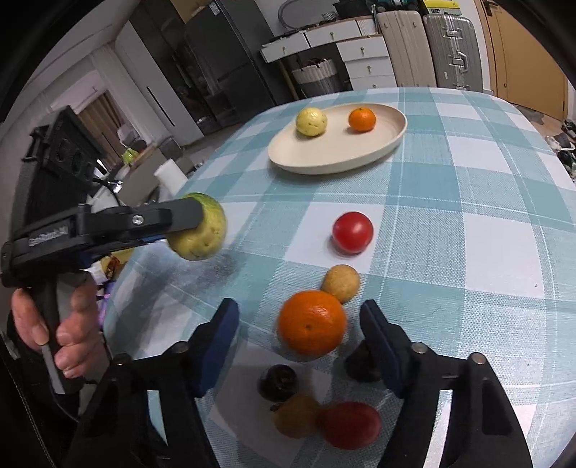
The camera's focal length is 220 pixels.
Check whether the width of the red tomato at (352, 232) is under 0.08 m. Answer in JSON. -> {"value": true}
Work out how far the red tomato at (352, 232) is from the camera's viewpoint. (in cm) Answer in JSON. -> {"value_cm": 15}
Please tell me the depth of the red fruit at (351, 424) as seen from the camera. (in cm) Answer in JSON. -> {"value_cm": 8}
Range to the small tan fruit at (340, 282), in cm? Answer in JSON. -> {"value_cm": 14}
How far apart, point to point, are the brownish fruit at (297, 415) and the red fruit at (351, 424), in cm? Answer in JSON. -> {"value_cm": 3}
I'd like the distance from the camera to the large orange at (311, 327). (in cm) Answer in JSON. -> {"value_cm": 11}
